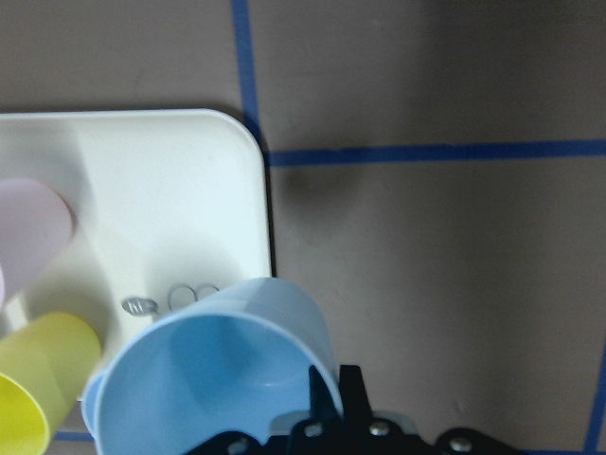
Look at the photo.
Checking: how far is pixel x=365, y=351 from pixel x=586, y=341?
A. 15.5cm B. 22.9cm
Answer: A
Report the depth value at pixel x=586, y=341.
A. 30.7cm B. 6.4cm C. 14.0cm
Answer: A
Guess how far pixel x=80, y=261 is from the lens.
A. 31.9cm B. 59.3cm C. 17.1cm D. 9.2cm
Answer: A
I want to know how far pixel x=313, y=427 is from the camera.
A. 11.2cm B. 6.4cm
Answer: A
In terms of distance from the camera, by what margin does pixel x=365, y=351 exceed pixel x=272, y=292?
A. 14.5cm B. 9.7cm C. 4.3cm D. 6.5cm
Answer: A
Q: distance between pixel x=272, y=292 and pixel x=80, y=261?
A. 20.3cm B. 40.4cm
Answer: A
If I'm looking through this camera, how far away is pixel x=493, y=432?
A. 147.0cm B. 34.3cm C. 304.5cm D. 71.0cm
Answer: B
